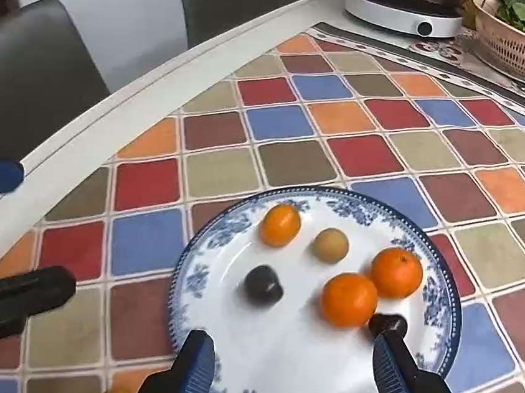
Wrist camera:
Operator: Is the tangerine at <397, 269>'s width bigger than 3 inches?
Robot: no
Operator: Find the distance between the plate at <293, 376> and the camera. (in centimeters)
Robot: Estimated at 24.7 centimeters.
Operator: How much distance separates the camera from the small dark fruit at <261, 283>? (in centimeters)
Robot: Roughly 26.7 centimeters.
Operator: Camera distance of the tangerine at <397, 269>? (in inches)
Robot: Roughly 10.7 inches.
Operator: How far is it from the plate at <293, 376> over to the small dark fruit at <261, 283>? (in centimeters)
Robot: About 6.8 centimeters apart.
